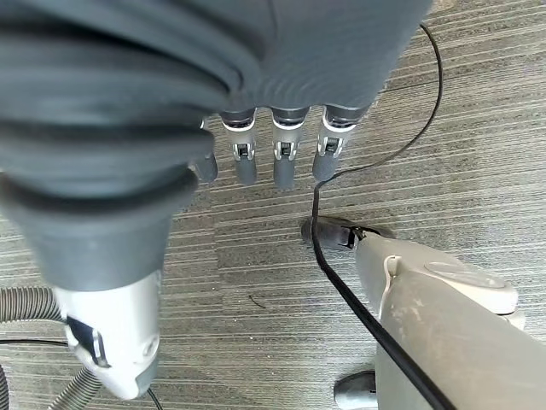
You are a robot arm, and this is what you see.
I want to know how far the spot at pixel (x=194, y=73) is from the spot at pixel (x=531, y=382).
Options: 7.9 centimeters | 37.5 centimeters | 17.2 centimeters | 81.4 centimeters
17.2 centimeters
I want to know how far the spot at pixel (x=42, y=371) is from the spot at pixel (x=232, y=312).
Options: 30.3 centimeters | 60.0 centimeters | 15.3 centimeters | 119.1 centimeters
60.0 centimeters
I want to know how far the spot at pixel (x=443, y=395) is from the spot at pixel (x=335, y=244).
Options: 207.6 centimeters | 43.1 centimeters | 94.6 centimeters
43.1 centimeters
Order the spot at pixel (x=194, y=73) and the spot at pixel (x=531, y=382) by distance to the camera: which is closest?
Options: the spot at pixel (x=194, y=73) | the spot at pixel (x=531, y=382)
the spot at pixel (x=194, y=73)
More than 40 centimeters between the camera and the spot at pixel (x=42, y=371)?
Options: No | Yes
Yes
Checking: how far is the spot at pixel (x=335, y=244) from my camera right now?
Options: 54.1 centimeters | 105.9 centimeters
54.1 centimeters
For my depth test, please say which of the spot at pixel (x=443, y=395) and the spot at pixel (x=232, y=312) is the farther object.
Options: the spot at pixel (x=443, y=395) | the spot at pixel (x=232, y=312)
the spot at pixel (x=232, y=312)
